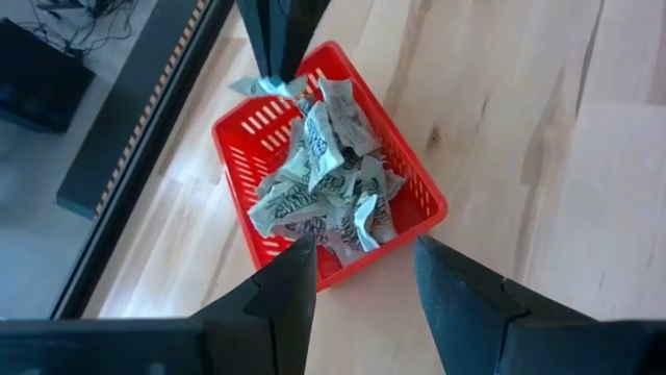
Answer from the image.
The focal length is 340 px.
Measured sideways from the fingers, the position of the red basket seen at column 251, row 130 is 7.8 cm left.
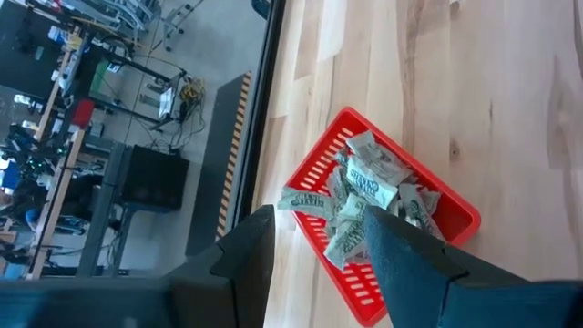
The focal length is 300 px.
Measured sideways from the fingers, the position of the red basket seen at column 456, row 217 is 11.7 cm right.
